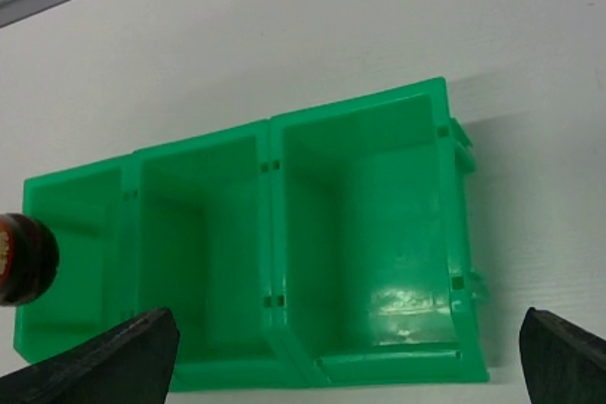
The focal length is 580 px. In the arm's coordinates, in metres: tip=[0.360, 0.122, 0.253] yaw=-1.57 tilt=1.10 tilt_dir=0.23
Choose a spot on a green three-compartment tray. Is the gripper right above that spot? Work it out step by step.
Green three-compartment tray: pixel (301, 238)
Going straight down, the gripper lands at: (508, 342)
Error right in the picture ≈ -0.121 m
Error up in the picture ≈ 0.067 m
Picture right, in the arm's axes = (cos(yaw), sin(yaw)) = (cos(-1.57), sin(-1.57)) = (0.001, -1.000)
Picture up, in the arm's axes = (-sin(yaw), cos(yaw)) = (1.000, 0.001)
Move = error right * picture right + error up * picture up = -0.121 * (0.001, -1.000) + 0.067 * (1.000, 0.001) = (0.067, 0.121) m
Target = tip + move = (0.360, 0.122) + (0.067, 0.121) = (0.427, 0.243) m
Distance to move = sqrt(0.067^2 + 0.121^2) = 0.138 m
Lined up (within 0.02 m)? 0.138 >= 0.02, so no
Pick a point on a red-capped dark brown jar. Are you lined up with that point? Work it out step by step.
Red-capped dark brown jar: pixel (5, 256)
Going straight down, the gripper lands at: (508, 342)
Error right in the picture ≈ -0.293 m
Error up in the picture ≈ 0.055 m
Picture right, in the arm's axes = (cos(yaw), sin(yaw)) = (cos(-1.57), sin(-1.57)) = (0.001, -1.000)
Picture up, in the arm's axes = (-sin(yaw), cos(yaw)) = (1.000, 0.001)
Move = error right * picture right + error up * picture up = -0.293 * (0.001, -1.000) + 0.055 * (1.000, 0.001) = (0.055, 0.293) m
Target = tip + move = (0.360, 0.122) + (0.055, 0.293) = (0.415, 0.415) m
Distance to move = sqrt(0.055^2 + 0.293^2) = 0.298 m
Lined up (within 0.02 m)? 0.298 >= 0.02, so no
